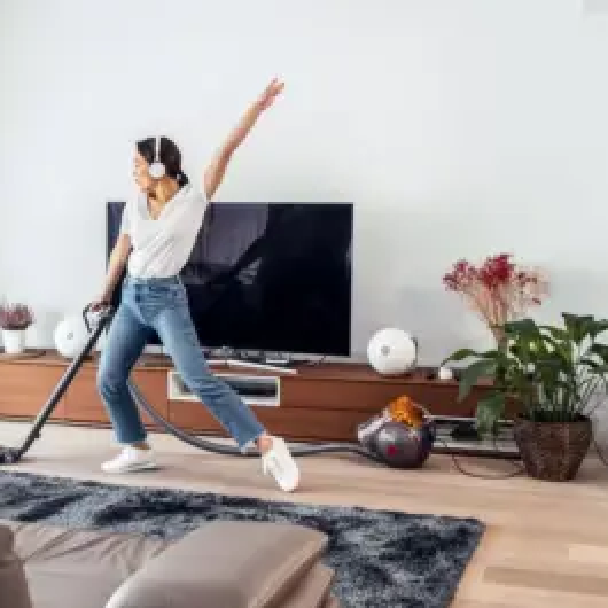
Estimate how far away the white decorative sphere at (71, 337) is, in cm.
587.9
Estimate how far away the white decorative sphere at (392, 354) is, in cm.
518.8
